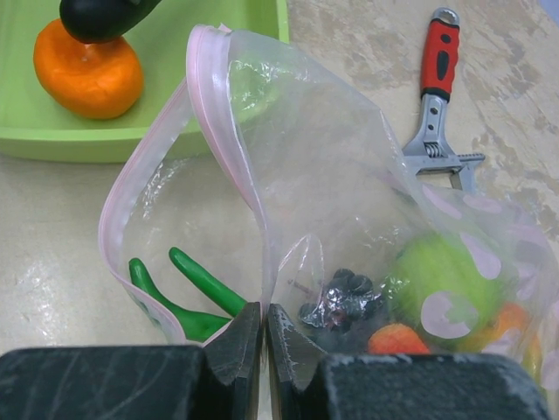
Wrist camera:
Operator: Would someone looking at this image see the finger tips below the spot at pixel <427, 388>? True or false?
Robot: false
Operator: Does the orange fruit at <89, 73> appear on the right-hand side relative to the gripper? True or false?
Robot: false
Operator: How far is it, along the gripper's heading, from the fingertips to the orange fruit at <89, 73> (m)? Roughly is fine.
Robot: 0.20
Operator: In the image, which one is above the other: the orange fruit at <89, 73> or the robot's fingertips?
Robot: the orange fruit at <89, 73>
